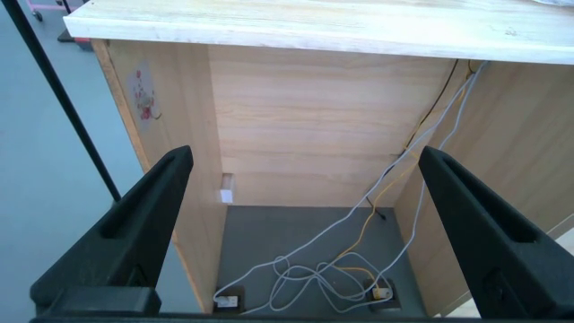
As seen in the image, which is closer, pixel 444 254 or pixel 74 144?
pixel 444 254

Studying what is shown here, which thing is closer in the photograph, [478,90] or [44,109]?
[478,90]

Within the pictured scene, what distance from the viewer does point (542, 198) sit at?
2.187 feet

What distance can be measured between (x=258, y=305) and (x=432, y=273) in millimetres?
632

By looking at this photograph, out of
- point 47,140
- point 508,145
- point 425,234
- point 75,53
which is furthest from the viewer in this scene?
point 75,53

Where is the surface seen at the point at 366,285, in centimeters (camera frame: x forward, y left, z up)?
(114.0, -29.8, -45.0)

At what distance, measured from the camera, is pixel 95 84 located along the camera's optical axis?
1.961 m

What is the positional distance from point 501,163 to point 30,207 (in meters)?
1.784

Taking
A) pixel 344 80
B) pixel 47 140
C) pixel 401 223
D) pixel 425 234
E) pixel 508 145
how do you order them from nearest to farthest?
pixel 508 145
pixel 344 80
pixel 425 234
pixel 401 223
pixel 47 140

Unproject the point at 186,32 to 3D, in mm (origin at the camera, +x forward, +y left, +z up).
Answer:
(252, 85, 114)

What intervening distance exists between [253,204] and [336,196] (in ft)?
1.202

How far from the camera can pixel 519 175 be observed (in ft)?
2.384

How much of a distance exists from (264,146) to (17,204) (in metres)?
1.157

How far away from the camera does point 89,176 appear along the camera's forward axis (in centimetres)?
143.9

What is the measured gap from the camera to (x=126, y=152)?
1588 millimetres

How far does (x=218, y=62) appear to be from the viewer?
2.762 feet

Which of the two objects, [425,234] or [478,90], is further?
[425,234]

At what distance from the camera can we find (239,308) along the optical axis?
105.4 cm

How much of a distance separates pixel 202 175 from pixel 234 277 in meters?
0.517

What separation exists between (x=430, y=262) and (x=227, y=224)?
2.612ft

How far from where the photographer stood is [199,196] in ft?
2.526

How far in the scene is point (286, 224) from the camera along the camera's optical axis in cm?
128.4

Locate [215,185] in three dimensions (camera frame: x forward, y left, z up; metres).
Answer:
(1.001, 0.241, -0.060)
